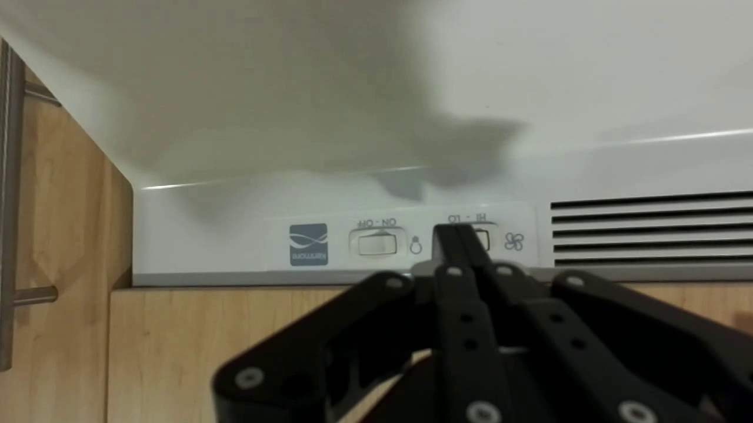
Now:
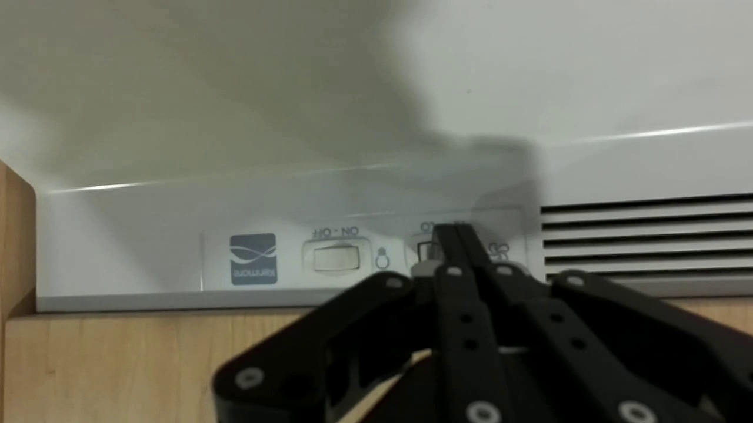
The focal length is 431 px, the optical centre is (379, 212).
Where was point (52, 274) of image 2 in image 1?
[145, 255]
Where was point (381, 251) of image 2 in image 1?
[415, 239]
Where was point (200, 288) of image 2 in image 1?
[265, 268]
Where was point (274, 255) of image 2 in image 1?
[325, 241]
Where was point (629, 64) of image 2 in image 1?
[618, 85]
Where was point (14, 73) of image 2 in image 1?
[136, 98]
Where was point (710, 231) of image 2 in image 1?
[698, 224]
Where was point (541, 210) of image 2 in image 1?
[551, 205]
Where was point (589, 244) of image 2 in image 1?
[592, 234]
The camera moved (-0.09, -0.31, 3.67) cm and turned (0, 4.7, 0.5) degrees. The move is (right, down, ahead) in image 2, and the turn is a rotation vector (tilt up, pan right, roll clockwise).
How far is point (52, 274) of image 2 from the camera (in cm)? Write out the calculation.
In image 1: (145, 255)
Lens distortion: small
Without the rotation = (145, 255) rotated by (0, -4.7, -0.5) degrees = (97, 259)
Shift in x = 97 - 52 = 45 px
Pixels from centre = 97 - 379 = -282 px
Depth = (focal length × move right - pixels from centre × move ahead) / shift = (431 × (-0.09) - (-282) × 3.67) / 45 = (-38.79 - (-1034.94)) / 45 = 996.15 / 45 = 22.1 cm
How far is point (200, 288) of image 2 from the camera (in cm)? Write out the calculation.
In image 1: (265, 268)
Lens distortion: small
Without the rotation = (265, 268) rotated by (0, -4.7, -0.5) degrees = (227, 271)
Shift in x = 227 - 200 = 27 px
Pixels from centre = 227 - 379 = -152 px
Depth = (focal length × move right - pixels from centre × move ahead) / shift = (431 × (-0.09) - (-152) × 3.67) / 27 = (-38.79 - (-557.84)) / 27 = 519.05 / 27 = 19.2 cm
